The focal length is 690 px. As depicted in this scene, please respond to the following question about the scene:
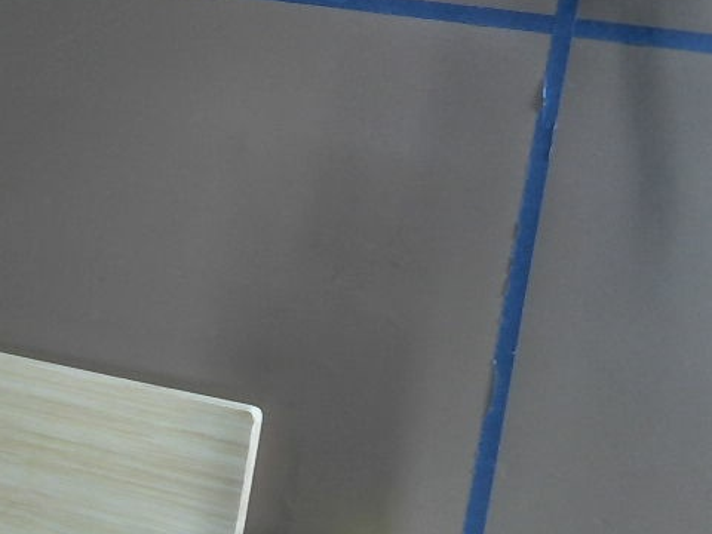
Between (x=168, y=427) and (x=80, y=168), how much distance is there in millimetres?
159

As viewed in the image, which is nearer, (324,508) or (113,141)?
(324,508)

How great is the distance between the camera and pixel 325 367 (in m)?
0.369

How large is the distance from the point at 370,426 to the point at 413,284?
78 millimetres

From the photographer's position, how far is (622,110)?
359mm

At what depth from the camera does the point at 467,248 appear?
1.192ft

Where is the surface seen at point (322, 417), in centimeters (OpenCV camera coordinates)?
(-1.8, 8.0, 36.7)

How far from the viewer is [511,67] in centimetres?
36.6

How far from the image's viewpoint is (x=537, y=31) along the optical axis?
366 millimetres

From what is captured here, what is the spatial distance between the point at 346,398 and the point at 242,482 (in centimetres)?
6.9

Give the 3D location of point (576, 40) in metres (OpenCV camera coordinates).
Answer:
(0.116, -0.119, 0.363)

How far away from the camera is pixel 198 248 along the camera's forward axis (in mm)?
381

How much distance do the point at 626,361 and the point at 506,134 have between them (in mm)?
130

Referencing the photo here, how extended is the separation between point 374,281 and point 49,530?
0.221 metres

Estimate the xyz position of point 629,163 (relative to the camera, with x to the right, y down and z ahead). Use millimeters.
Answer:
(140, -53, 357)

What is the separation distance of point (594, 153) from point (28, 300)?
1.065ft

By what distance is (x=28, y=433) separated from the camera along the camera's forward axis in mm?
371

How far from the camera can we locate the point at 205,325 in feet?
1.239

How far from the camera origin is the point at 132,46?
394mm

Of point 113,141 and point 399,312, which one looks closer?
point 399,312
